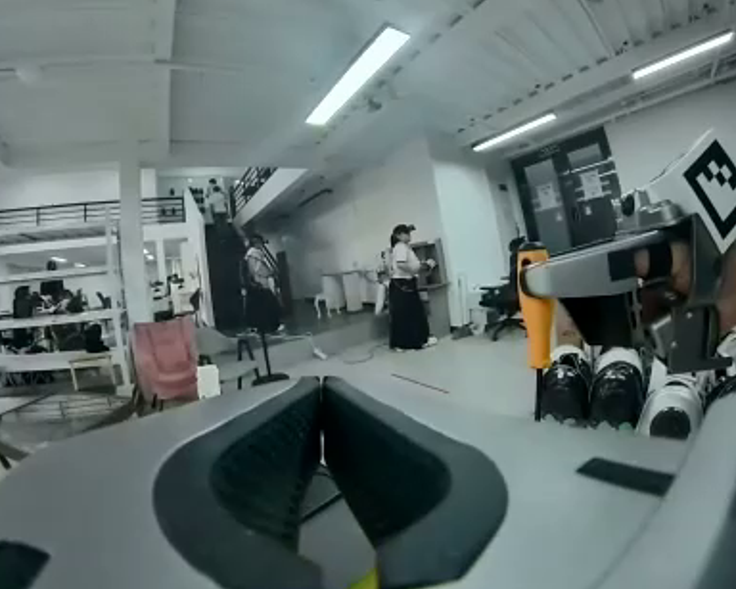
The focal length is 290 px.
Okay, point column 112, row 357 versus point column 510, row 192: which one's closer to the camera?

Point column 112, row 357, by the look of it.

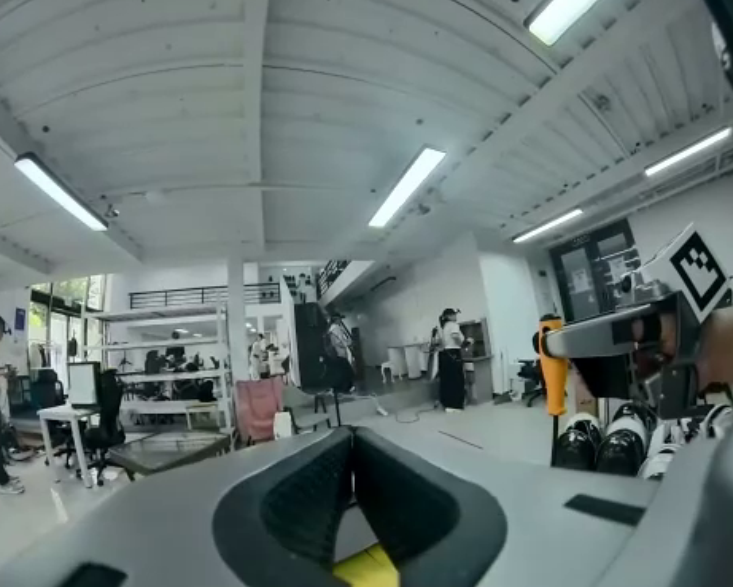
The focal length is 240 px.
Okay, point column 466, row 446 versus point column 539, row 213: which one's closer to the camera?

Point column 466, row 446, by the look of it.

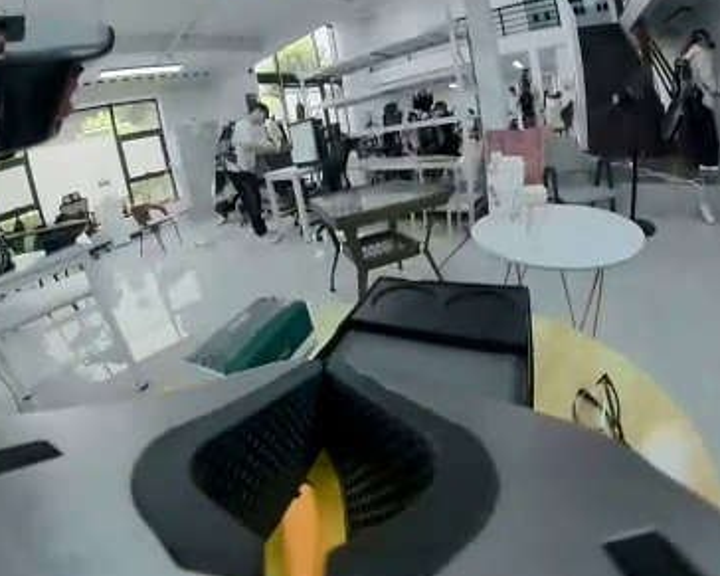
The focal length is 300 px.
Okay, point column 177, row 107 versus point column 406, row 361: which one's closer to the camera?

Point column 406, row 361, by the look of it.

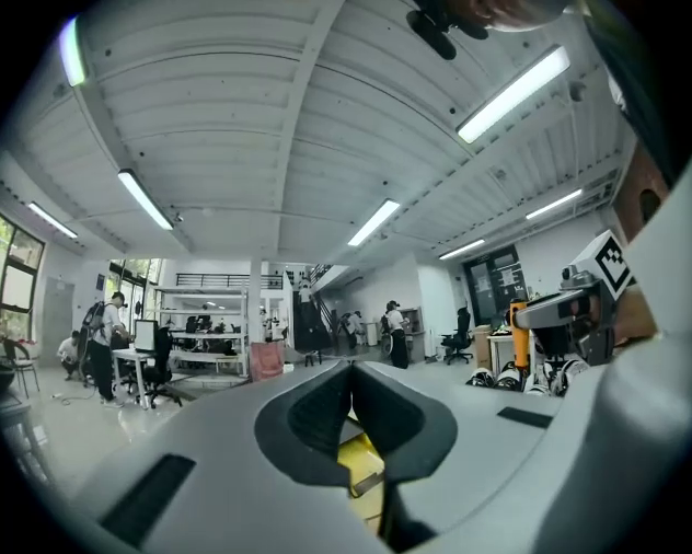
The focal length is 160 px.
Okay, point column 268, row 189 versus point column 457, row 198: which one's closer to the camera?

Point column 268, row 189, by the look of it.

